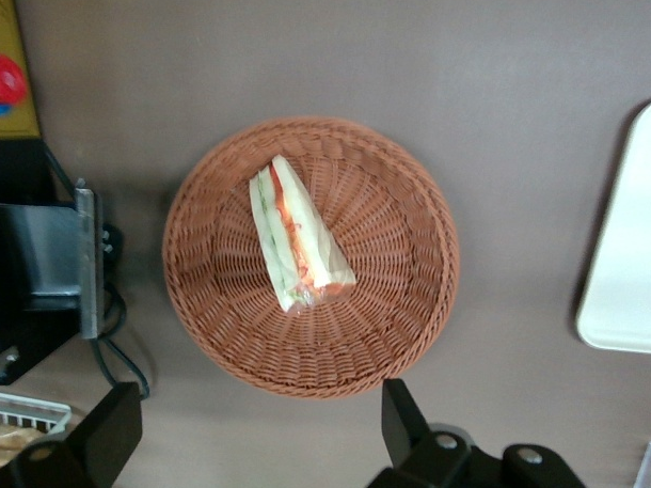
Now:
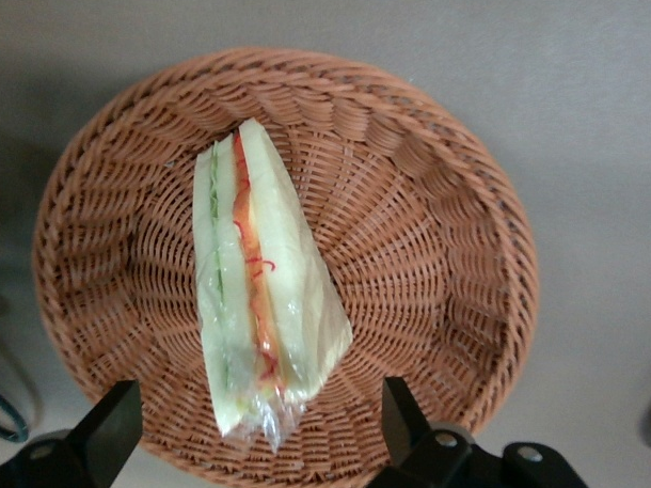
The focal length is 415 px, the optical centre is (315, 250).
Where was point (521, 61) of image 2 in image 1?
[425, 100]
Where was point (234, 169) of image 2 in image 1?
[272, 183]
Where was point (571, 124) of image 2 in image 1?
[464, 130]
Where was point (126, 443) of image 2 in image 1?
on the gripper
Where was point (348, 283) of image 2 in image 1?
[347, 245]
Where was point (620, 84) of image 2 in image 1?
[485, 104]
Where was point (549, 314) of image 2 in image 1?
[483, 251]
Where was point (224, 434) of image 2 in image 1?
[286, 310]
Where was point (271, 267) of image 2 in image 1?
[299, 226]
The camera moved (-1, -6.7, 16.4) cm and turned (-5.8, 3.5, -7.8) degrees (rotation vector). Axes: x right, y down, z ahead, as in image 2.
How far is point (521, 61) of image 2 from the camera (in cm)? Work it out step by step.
Match in image 1: (425, 100)
Lens distortion: small
Without the rotation = (425, 100) rotated by (5.8, -3.5, 7.8) degrees = (425, 69)
Parallax in x = 425 - 521 = -96 px
Pixels from centre = 425 - 315 = 110 px
Depth = (focal length * move right - pixels from centre * move ahead) / parallax = (415 * (-1) - 110 * 16.4) / (-96) = (-415 - 1804) / (-96) = -2219 / (-96) = 23.1 cm
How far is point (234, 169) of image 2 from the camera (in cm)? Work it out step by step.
Match in image 1: (272, 183)
Lens distortion: small
Without the rotation = (272, 183) rotated by (5.8, -3.5, 7.8) degrees = (258, 131)
Parallax in y = 131 - 169 = -38 px
Pixels from centre = 131 - 250 = -119 px
Depth = (focal length * move down - pixels from centre * move ahead) / parallax = (415 * (-6.7) - (-119) * 16.4) / (-38) = (-2780.5 - (-1951.6)) / (-38) = -828.9 / (-38) = 21.8 cm
